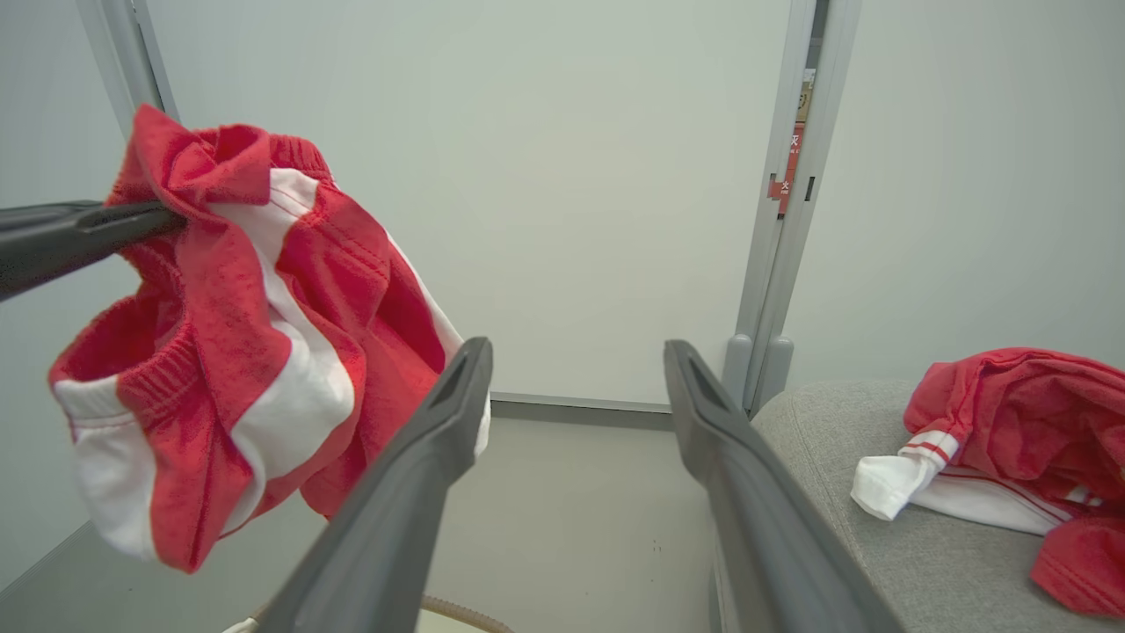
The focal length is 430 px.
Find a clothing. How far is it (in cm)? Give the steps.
Position in the image: (240, 385)
Endpoints: (185, 570), (321, 157)
Span in the image = sqrt((321 - 185)^2 + (570 - 157)^2) = 435 px
Physical span ≈ 16.3 cm
Depth = focal length * physical span / span in the image = 430 * 16.3 / 435 = 16.1 cm
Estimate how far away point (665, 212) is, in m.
0.672
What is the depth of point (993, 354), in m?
0.254
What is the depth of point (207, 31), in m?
0.639
